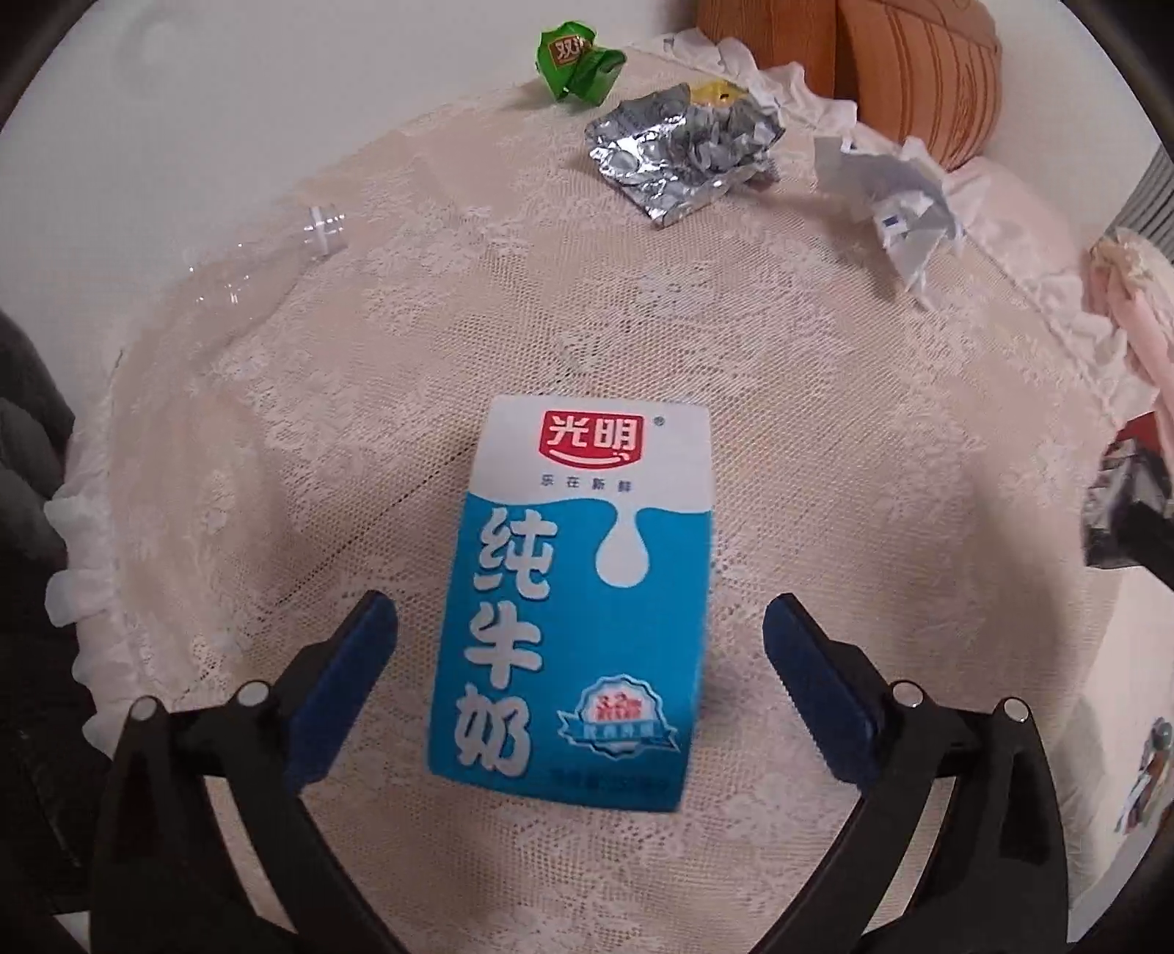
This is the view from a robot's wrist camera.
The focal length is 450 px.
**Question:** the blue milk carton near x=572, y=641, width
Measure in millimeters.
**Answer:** Something like 61mm.

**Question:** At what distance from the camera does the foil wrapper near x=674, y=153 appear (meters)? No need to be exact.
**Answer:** It's 0.20m away.

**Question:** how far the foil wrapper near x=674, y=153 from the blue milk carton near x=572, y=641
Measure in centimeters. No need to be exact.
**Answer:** The distance is about 24cm.

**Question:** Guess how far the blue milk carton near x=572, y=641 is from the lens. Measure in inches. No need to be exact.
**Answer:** The blue milk carton near x=572, y=641 sits about 4in away.

